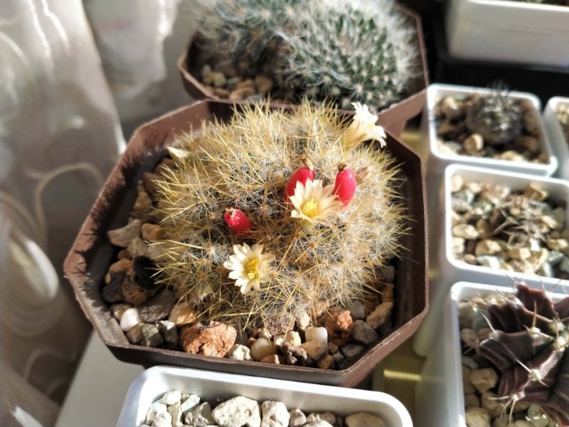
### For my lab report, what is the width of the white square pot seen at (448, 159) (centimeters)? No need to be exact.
6

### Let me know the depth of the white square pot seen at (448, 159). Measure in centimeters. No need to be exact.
35

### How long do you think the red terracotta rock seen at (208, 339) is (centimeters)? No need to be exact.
2

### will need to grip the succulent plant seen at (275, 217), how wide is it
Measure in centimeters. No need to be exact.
9

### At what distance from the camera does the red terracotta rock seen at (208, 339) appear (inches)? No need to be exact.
11

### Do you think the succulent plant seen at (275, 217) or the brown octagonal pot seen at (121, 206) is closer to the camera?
succulent plant

